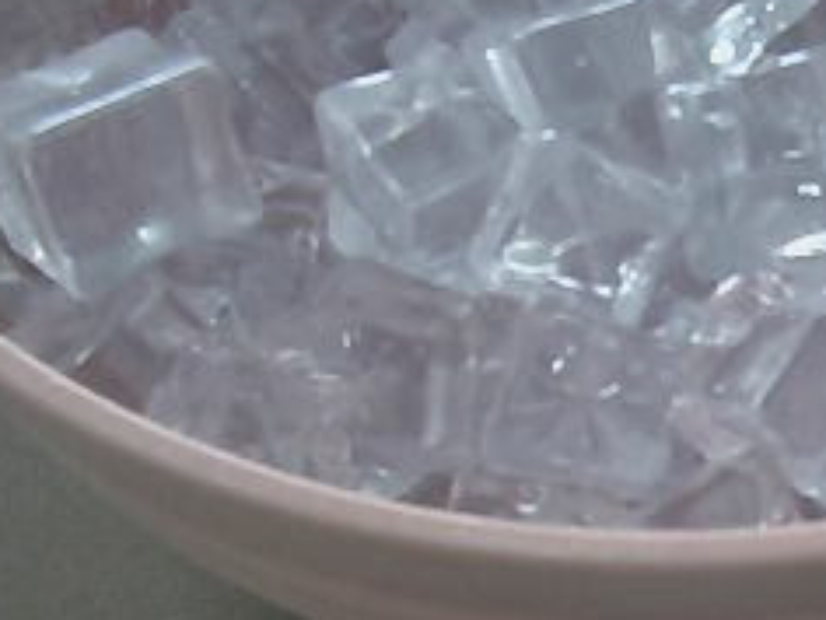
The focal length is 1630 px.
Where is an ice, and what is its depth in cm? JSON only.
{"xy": [106, 148], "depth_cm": 17.7}
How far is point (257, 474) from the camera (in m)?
0.138
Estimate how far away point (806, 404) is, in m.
0.183
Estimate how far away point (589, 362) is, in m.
0.181
